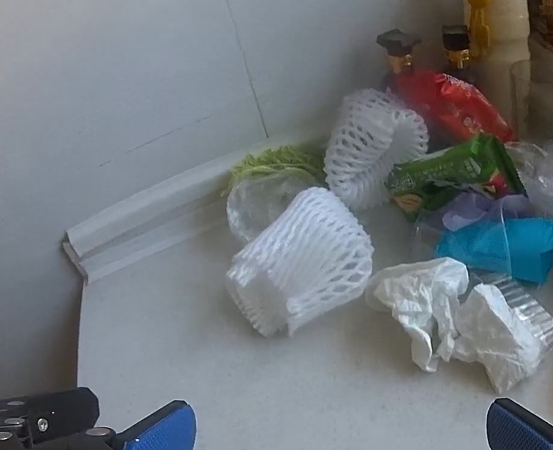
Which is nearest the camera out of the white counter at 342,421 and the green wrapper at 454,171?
white counter
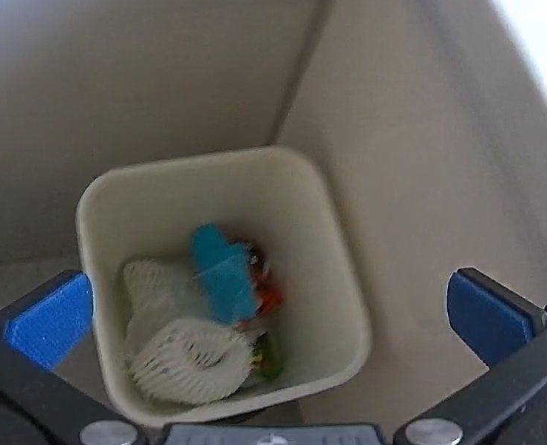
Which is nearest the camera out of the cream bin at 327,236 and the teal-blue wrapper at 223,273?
cream bin
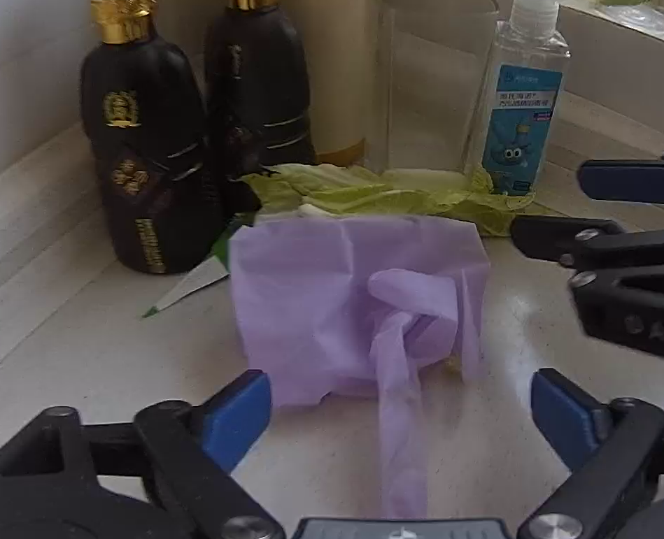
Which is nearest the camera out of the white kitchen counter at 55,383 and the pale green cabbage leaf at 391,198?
white kitchen counter
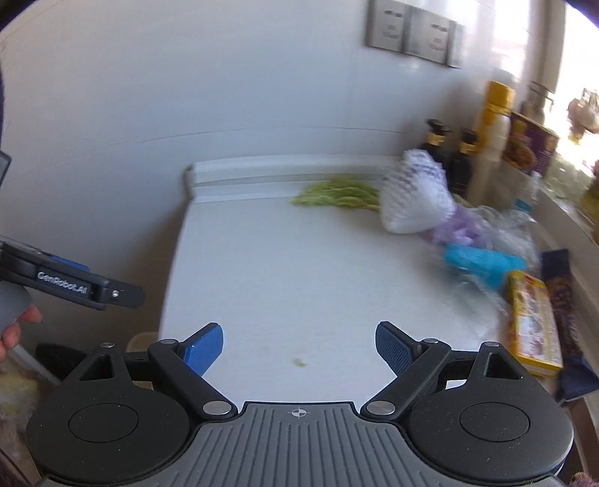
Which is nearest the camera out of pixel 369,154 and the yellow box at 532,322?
yellow box at 532,322
